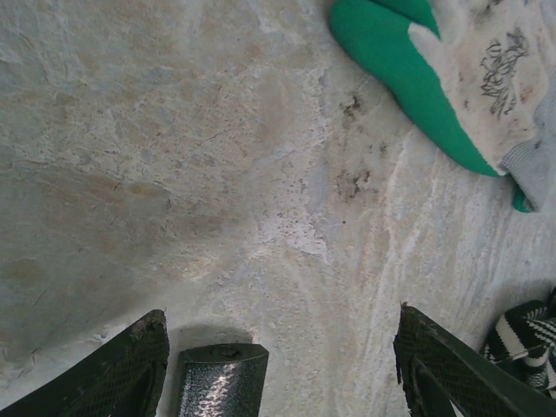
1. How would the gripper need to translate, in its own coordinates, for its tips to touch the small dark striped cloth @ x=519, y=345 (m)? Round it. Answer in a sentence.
0.15 meters to the right, 0.10 meters down and 0.08 meters forward to get there.
